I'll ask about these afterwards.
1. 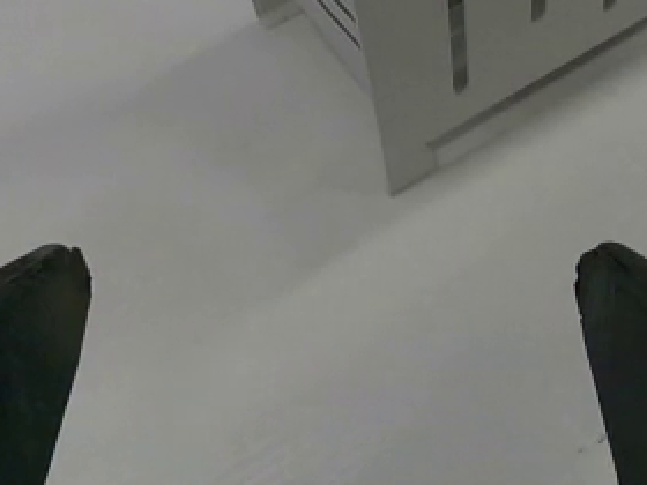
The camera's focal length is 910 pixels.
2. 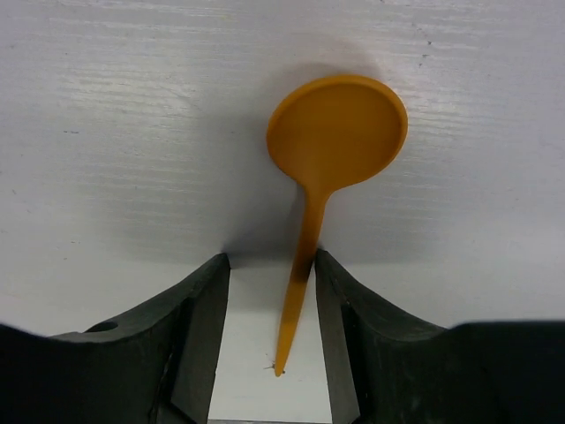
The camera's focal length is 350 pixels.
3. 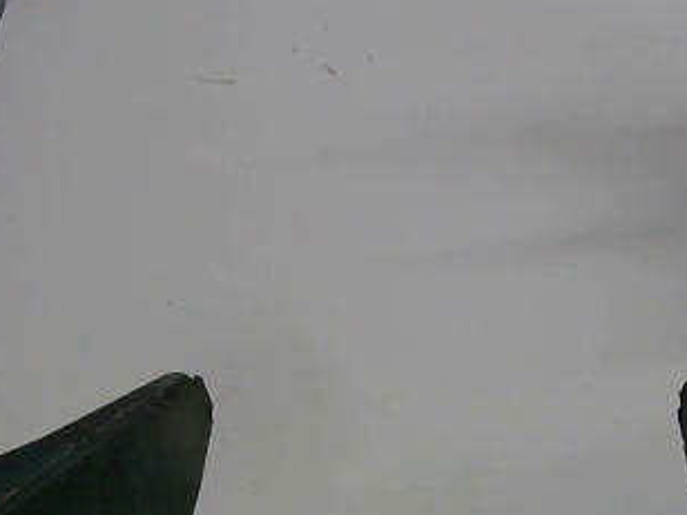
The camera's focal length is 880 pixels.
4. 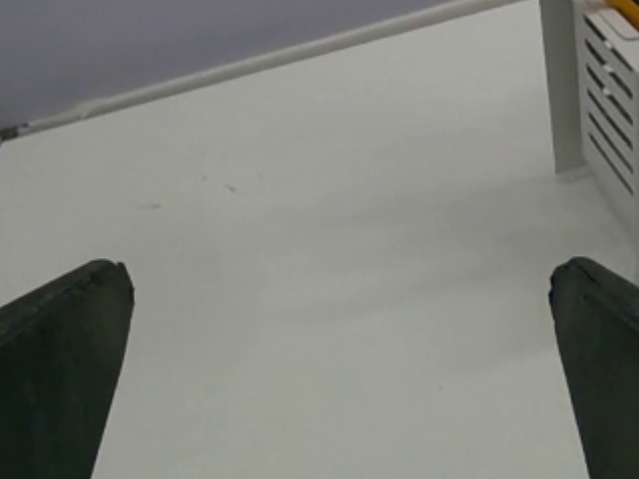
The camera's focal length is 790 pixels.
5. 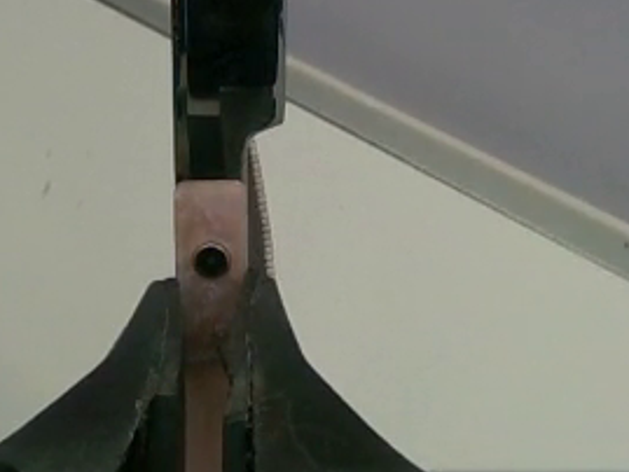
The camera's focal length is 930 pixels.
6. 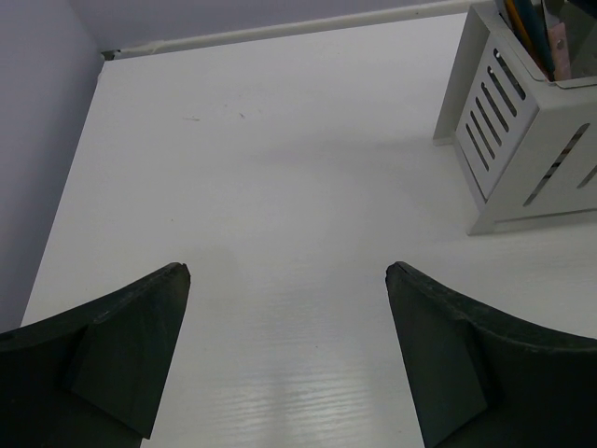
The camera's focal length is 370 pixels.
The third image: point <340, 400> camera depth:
313 mm
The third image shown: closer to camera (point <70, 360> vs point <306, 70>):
point <70, 360>
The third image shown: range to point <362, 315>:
333 mm
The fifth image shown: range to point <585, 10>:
436 mm
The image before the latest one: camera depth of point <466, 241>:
450 mm
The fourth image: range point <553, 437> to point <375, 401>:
79 mm
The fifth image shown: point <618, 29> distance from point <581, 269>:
114 mm
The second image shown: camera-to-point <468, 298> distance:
167 mm
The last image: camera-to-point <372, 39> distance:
440 mm
